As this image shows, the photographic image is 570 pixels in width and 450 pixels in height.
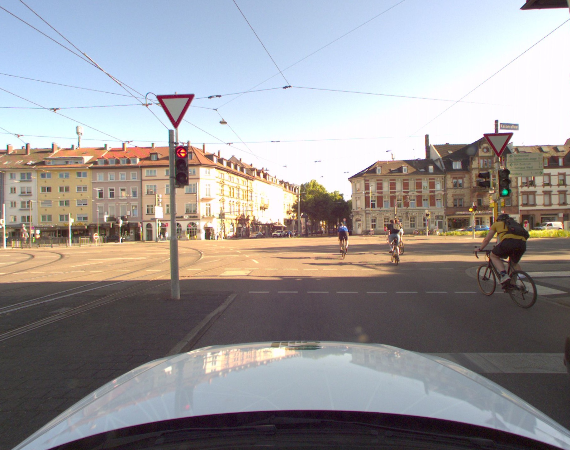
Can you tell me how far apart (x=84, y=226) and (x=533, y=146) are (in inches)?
3515

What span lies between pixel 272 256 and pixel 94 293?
29.9 ft

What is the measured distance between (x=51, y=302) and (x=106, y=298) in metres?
1.00

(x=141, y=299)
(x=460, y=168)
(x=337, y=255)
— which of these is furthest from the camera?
(x=460, y=168)

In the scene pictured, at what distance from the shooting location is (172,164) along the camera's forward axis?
6408 mm

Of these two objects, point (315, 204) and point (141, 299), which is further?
point (315, 204)

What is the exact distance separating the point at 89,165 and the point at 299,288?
65462mm

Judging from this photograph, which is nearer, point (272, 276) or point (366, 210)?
point (272, 276)

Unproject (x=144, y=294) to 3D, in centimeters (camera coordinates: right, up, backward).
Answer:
(-317, -157, -692)

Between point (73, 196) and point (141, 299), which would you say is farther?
point (73, 196)

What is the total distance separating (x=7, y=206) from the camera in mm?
59951

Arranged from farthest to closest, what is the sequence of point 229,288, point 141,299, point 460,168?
1. point 460,168
2. point 229,288
3. point 141,299

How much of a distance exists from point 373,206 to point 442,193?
13.1 m

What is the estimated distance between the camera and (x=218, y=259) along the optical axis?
1414cm

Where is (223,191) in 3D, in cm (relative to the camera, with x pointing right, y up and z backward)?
(-1268, 681, -6323)

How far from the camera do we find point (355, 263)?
1209 centimetres

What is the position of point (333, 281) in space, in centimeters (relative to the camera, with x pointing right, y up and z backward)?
(136, -154, -832)

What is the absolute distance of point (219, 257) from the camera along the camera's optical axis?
50.5 ft

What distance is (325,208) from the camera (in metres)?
69.4

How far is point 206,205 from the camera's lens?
5886 cm

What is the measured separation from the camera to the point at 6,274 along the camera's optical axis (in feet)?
35.6

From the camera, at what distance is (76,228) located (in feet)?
190

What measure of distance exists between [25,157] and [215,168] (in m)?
39.4
